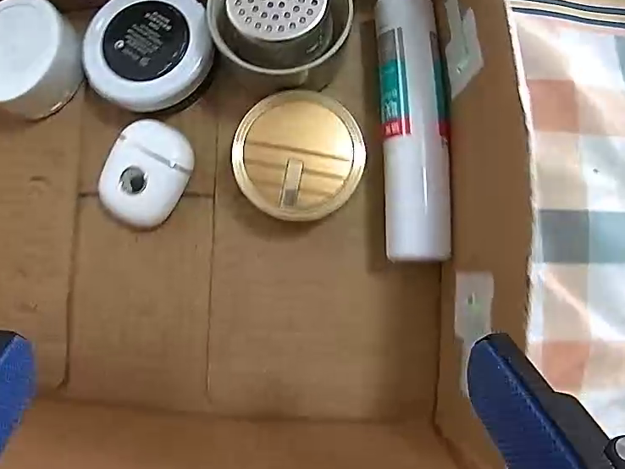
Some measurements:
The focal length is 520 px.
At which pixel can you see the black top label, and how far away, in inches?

<147, 42>, 11 in

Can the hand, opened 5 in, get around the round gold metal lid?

Yes

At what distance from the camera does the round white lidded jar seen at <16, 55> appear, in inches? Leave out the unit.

10

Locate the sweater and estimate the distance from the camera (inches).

Can't see any sweater

